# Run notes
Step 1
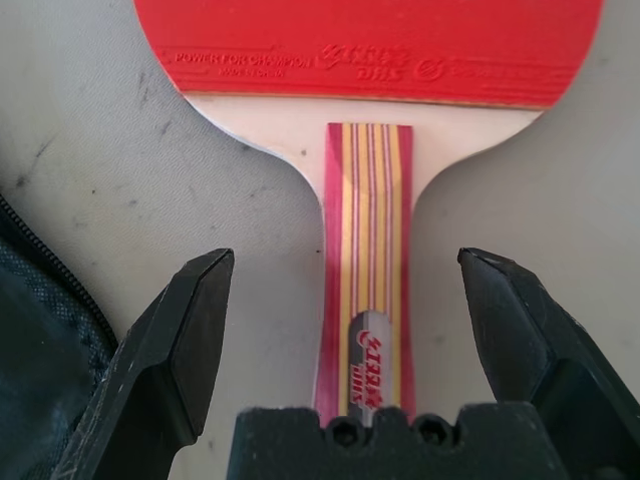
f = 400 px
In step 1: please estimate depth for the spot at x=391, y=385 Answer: 107 millimeters
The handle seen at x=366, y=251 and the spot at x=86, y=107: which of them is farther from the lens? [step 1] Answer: The spot at x=86, y=107
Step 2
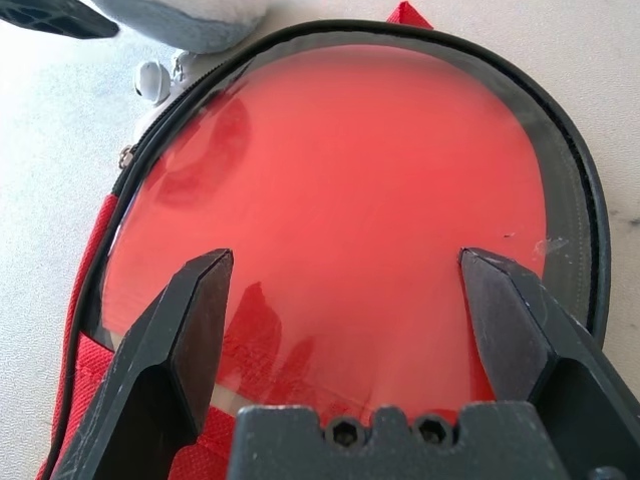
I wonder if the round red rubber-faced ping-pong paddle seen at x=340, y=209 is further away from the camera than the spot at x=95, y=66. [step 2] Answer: Nope
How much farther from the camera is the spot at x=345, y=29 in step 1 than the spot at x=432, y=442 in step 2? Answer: 52 millimeters
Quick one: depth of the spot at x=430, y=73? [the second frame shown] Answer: 159 millimeters
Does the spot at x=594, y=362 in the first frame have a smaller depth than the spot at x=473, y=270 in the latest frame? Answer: Yep
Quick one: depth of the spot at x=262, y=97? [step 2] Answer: 159 millimeters
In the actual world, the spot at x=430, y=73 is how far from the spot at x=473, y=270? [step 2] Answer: 88 millimeters
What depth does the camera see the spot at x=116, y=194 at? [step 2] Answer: 147 millimeters
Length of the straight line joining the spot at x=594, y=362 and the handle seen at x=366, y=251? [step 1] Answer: 55 millimeters
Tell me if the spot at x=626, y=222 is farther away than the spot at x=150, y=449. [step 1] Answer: Yep
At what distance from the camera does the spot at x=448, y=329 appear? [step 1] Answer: 133 millimeters
